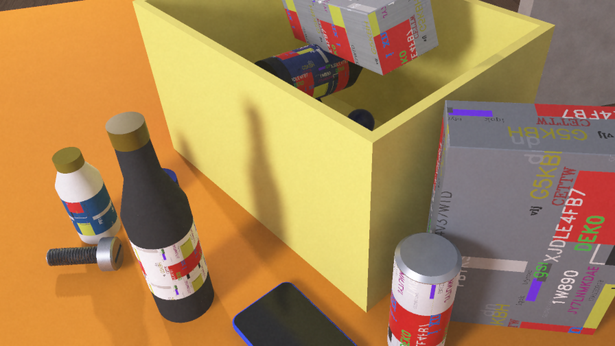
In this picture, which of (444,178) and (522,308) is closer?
(444,178)

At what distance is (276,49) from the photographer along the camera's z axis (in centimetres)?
78.9

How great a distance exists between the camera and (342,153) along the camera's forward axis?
430mm

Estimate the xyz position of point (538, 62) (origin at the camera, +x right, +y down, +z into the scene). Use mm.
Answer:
(233, -111, 531)

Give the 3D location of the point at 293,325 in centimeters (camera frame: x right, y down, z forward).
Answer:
(-1.4, 15.1, 52.2)

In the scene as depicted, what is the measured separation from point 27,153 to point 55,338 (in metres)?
0.342

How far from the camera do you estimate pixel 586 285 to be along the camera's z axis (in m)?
0.460

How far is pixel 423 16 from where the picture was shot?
0.508 meters

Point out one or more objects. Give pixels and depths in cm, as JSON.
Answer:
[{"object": "can", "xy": [423, 290], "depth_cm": 41.0}, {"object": "bottle", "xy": [159, 224], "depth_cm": 44.9}, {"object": "box", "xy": [528, 212], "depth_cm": 41.4}, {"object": "bolt", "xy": [99, 255], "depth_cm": 57.2}]

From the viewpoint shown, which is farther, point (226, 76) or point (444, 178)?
point (226, 76)

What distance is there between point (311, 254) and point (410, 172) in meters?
0.167

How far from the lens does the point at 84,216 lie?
597 mm

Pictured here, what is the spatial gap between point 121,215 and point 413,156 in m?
0.257

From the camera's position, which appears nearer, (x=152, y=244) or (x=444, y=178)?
(x=444, y=178)

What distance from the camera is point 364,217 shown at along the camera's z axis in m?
0.453

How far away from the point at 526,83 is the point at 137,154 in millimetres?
384

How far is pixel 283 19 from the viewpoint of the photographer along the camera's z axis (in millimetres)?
769

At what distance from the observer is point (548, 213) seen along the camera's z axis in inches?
16.19
